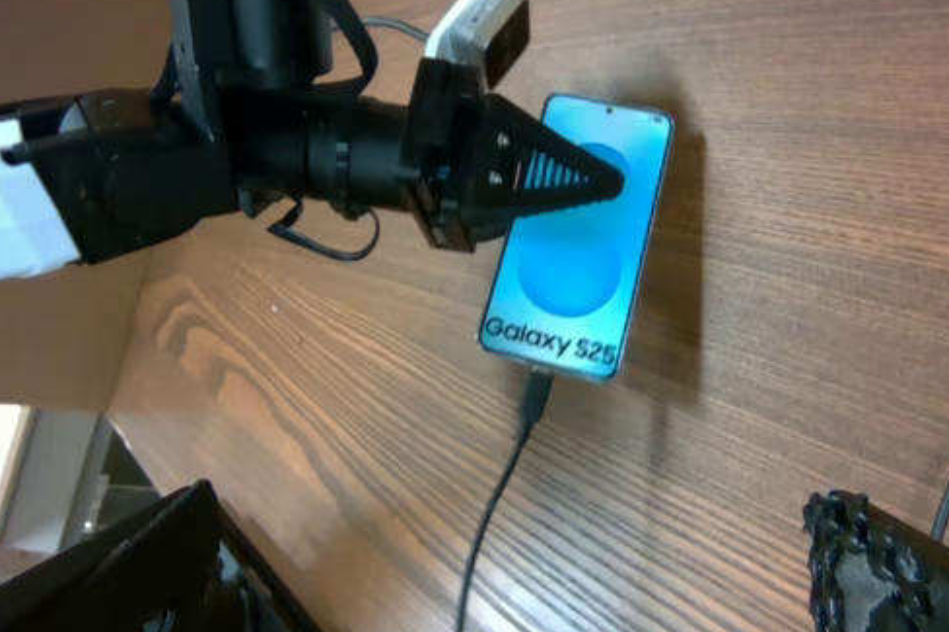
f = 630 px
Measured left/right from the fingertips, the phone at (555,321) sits 0.7 in right.
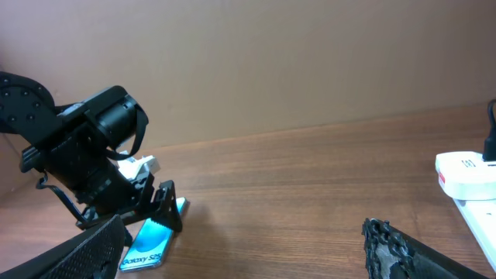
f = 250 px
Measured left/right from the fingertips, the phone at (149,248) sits 5.7 in left.
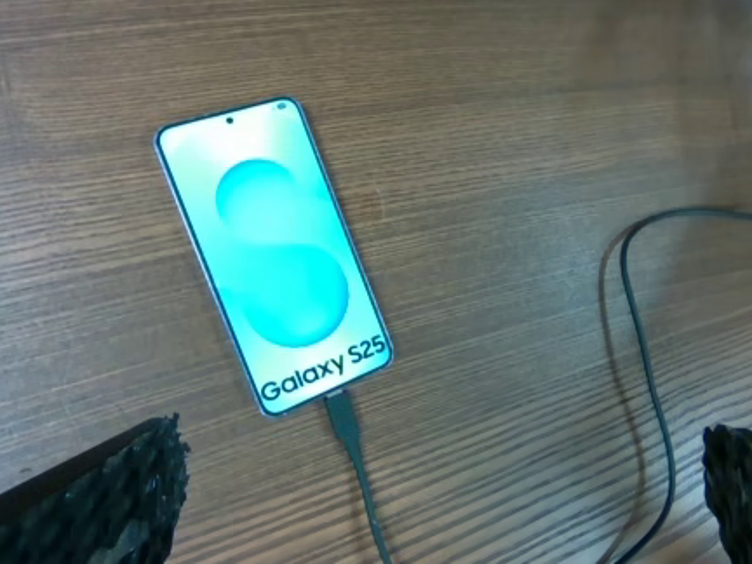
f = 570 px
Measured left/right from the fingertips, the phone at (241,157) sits 4.1 in left.
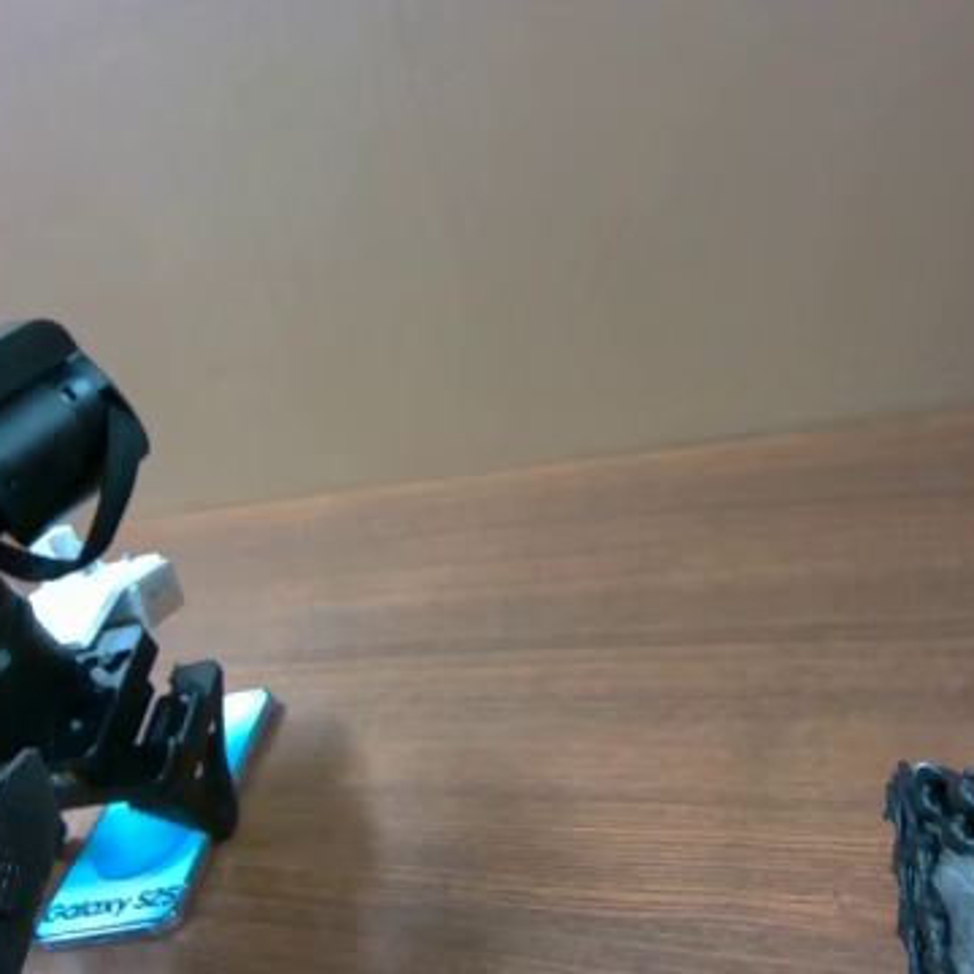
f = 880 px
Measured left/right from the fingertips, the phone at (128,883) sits 5.8 in left.
